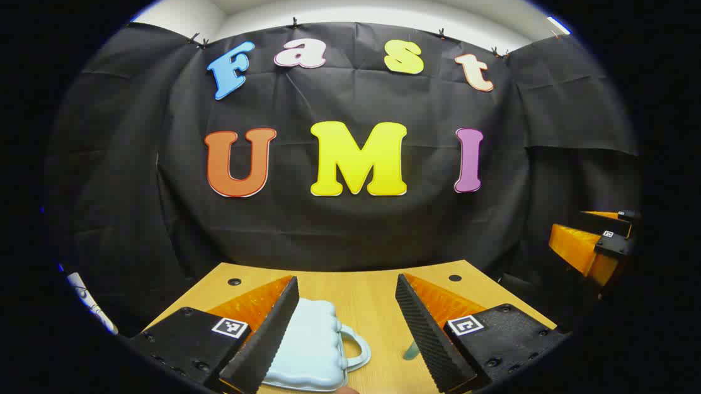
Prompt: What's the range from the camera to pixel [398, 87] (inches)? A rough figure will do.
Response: Maybe 27 in.

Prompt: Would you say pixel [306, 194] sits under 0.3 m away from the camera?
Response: No.

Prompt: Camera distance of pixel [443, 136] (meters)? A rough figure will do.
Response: Approximately 0.69 m.

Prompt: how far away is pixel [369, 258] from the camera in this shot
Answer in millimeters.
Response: About 744 mm.

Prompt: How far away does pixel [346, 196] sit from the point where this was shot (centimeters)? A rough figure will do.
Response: Somewhere near 70 cm.

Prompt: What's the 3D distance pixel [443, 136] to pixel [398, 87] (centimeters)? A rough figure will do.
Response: That's roughly 29 cm.

